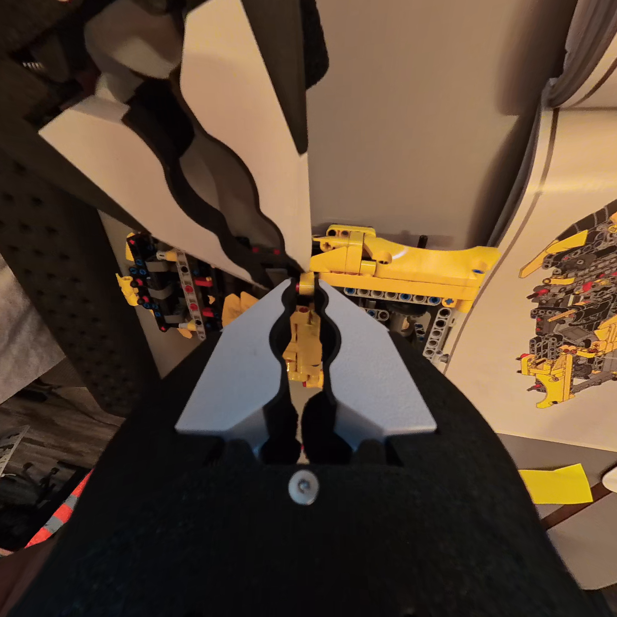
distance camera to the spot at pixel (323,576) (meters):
0.040
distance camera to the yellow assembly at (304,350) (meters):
0.163
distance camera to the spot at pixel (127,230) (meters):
0.211
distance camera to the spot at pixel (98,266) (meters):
0.220
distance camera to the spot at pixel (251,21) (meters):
0.065
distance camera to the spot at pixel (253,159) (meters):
0.089
